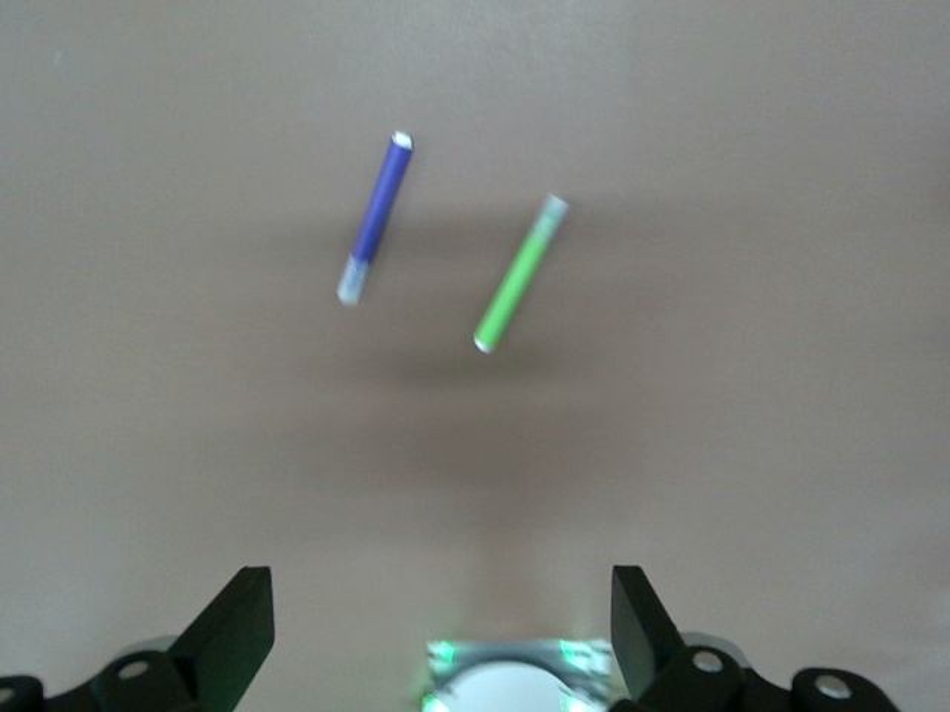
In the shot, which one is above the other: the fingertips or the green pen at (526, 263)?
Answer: the green pen at (526, 263)
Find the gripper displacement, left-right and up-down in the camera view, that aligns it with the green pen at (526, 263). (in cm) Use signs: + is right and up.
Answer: 4.5, 11.3
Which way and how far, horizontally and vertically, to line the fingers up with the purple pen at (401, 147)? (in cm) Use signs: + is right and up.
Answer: -4.6, 19.3
